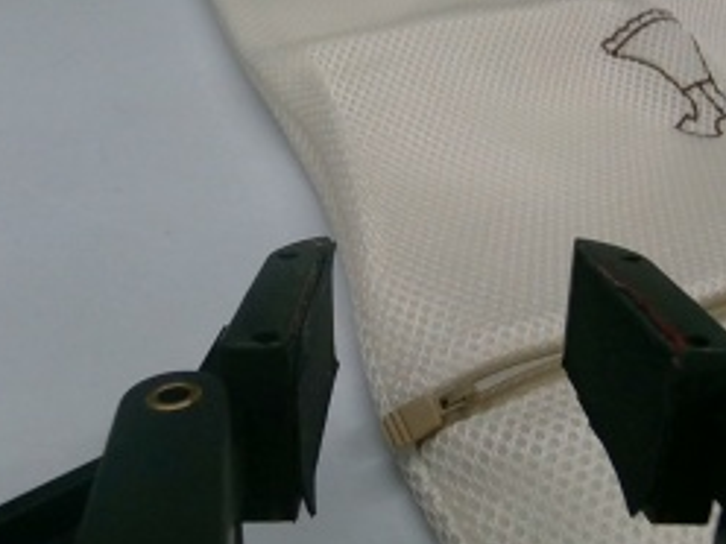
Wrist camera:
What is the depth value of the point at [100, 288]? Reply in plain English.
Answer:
From where the picture was taken, the point at [100, 288] is about 21.6 cm away.
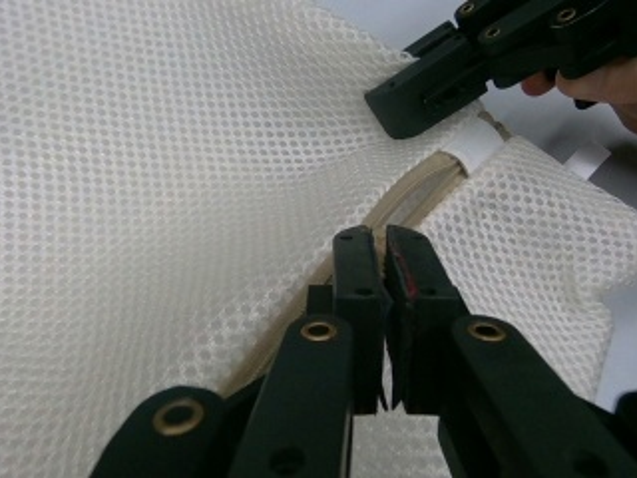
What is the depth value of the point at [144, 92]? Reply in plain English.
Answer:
From where the picture was taken, the point at [144, 92] is about 18.3 cm away.
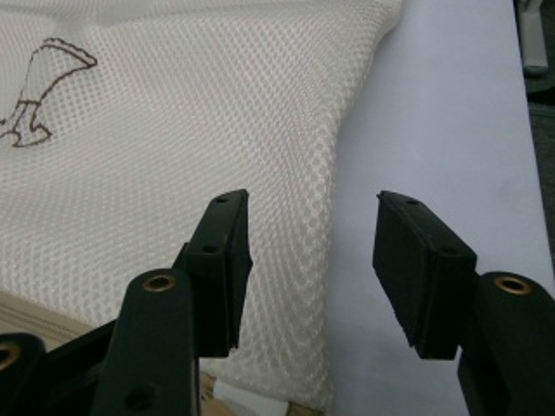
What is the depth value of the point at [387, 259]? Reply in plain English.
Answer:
From where the picture was taken, the point at [387, 259] is about 9.5 cm away.
